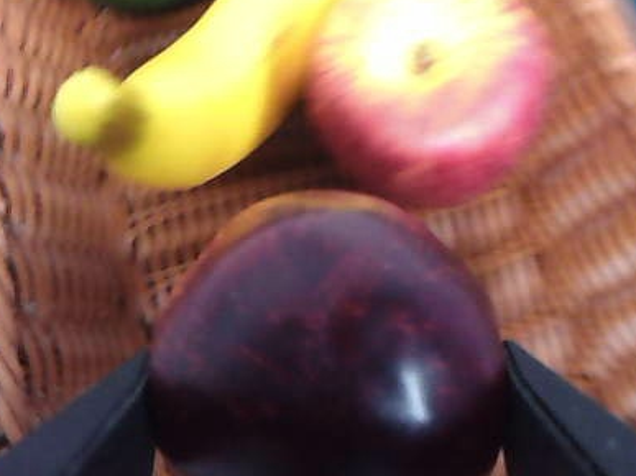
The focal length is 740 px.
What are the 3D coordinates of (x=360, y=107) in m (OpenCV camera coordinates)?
(0.011, -0.034, 0.194)

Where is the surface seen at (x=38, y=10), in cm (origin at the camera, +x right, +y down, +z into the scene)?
(-9.1, -7.4, 24.1)

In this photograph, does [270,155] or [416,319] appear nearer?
[416,319]

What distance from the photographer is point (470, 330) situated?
0.338 ft

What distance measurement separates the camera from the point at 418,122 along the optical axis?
190 millimetres

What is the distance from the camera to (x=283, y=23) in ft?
0.717

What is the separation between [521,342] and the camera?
0.767 ft

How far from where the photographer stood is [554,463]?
0.094 meters

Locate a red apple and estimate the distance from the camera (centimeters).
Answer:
(431, 76), 19.3 centimeters

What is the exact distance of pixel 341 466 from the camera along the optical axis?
0.311 feet

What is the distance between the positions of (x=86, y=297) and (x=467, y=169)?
11.2cm

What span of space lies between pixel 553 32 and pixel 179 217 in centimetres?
13.2

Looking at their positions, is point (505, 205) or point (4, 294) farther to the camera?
point (505, 205)

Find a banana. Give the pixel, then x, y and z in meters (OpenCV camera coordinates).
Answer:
[271,9], at (-0.014, -0.069, 0.219)

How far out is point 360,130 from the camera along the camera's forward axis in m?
0.195

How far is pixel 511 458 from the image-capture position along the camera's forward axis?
0.111m

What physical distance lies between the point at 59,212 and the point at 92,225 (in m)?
0.014

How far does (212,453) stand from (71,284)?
12.2 centimetres

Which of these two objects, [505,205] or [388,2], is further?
[505,205]

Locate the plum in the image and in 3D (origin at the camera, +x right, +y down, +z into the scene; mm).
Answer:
[322,375], at (1, 17, 95)
